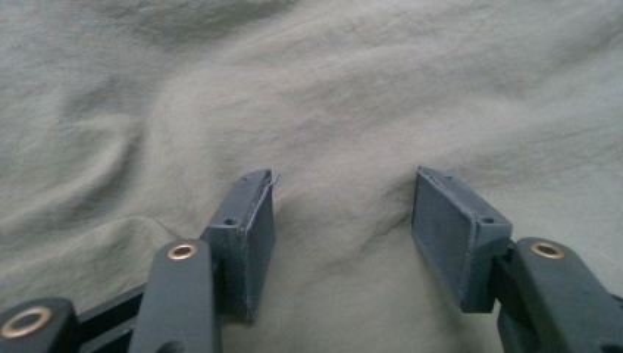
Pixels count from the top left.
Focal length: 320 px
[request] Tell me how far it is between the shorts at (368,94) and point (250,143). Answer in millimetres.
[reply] 48 millimetres
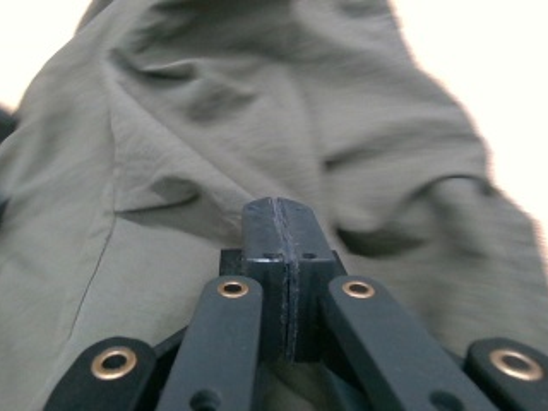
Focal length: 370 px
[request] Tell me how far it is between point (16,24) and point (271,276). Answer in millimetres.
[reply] 353 millimetres
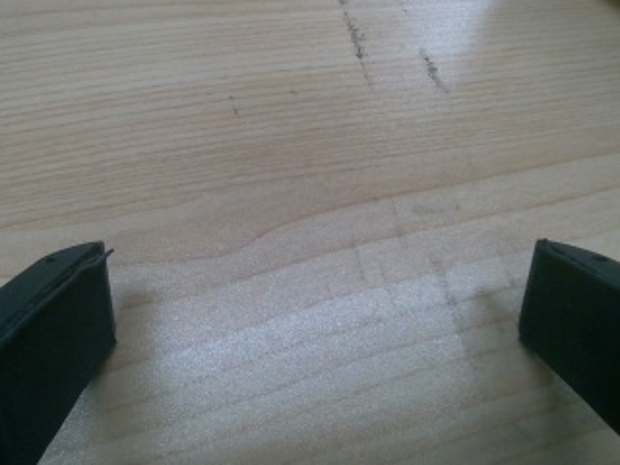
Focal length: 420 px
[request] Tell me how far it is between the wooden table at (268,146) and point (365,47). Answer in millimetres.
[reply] 52 millimetres
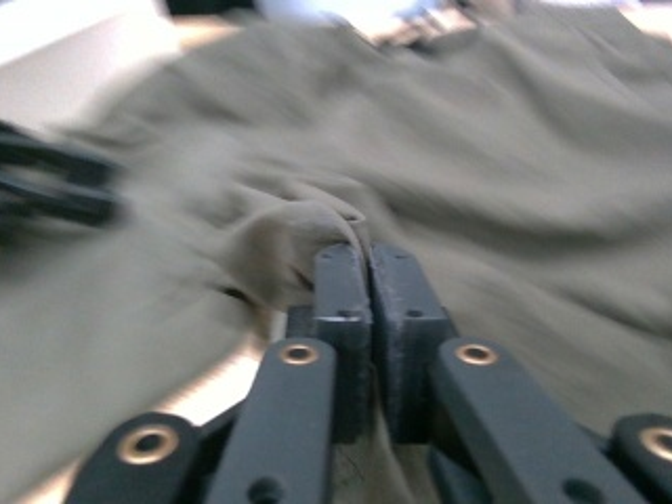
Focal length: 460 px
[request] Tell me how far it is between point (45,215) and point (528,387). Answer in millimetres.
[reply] 300 millimetres
